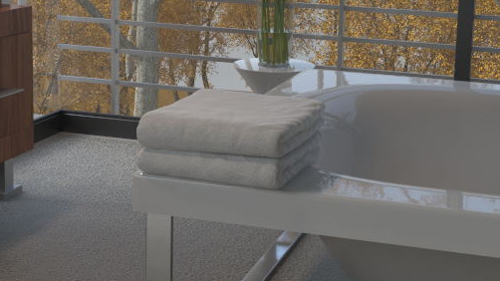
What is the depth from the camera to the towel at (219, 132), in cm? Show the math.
Opposite edges: (137, 129), (319, 147)
Physical size across the line of sight ≈ 39.5 cm
Size in pixels = √((319 − 137)² + (147 − 129)²) = 183 px
Focal length ≈ 880 px
Distance = focal length × physical size ÷ size in pixels = 880 × 39.5 ÷ 183 = 189.9 cm
